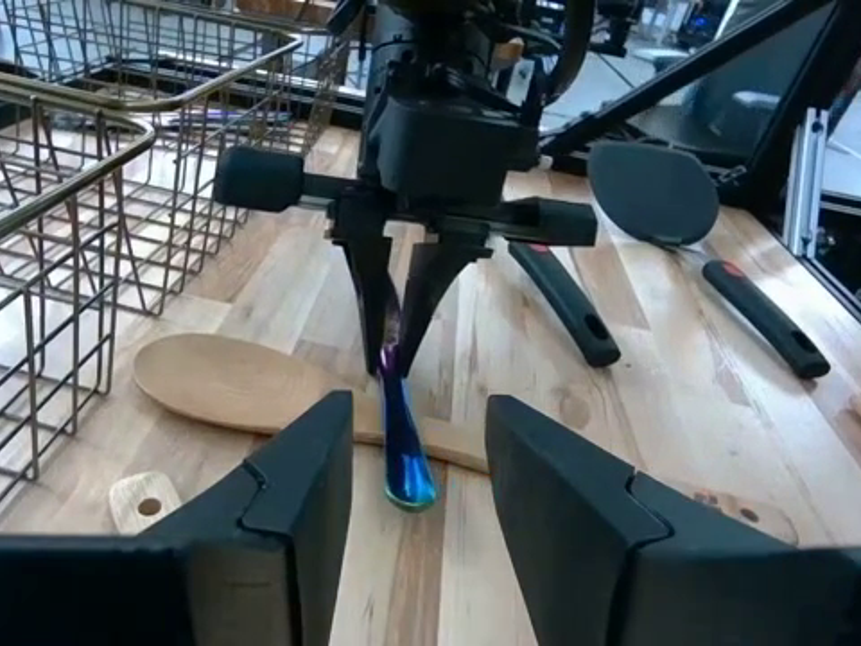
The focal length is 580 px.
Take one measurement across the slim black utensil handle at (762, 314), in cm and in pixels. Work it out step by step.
Real span ≈ 12.0 cm
Endpoints: (712, 261), (821, 376)
Span in the image = √((821 - 712)² + (376 - 261)²) = 158 px
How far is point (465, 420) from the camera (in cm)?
30.5
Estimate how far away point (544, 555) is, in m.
0.080
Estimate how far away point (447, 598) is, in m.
0.223
